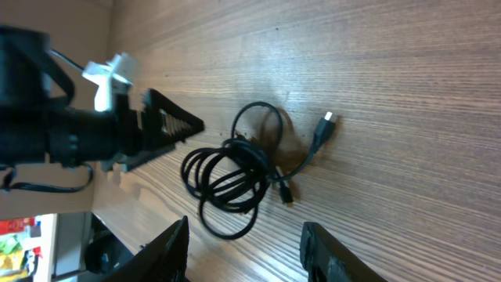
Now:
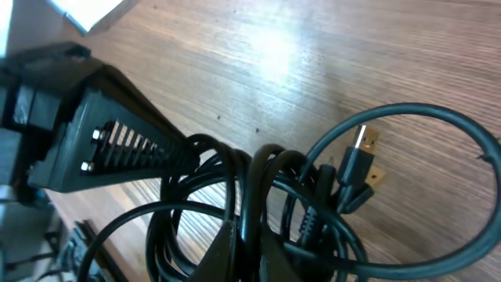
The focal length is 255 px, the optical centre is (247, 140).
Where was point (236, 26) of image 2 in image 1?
[218, 72]
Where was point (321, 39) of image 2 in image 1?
[268, 64]
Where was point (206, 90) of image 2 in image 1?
[209, 119]
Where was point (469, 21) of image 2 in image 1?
[339, 31]
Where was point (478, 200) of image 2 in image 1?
[373, 130]
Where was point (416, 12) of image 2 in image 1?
[313, 33]
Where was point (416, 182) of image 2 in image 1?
[340, 132]
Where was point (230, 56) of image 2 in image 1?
[219, 91]
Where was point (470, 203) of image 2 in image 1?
[370, 133]
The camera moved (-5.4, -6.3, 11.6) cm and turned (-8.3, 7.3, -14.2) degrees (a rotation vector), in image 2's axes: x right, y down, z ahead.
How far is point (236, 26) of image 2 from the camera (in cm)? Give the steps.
Same point in image 1: (218, 72)
Lens distortion: small
Without the rotation = (218, 72) rotated by (8.3, -7.3, 14.2) degrees = (206, 19)
Shift in x = 206 - 236 = -30 px
Pixels from centre = 206 - 247 = -41 px
Depth = (focal length * move right - pixels from centre * move ahead) / shift = (255 * (-5.4) - (-41) * 11.6) / (-30) = (-1377 - (-475.6)) / (-30) = -901.4 / (-30) = 30.0 cm
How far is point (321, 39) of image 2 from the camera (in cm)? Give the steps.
Same point in image 1: (268, 64)
Lens distortion: small
Without the rotation = (268, 64) rotated by (8.3, -7.3, 14.2) degrees = (260, 27)
Shift in x = 260 - 321 = -61 px
Pixels from centre = 260 - 247 = 13 px
Depth = (focal length * move right - pixels from centre * move ahead) / shift = (255 * (-5.4) - 13 * 11.6) / (-61) = (-1377 - 150.8) / (-61) = -1527.8 / (-61) = 25.0 cm
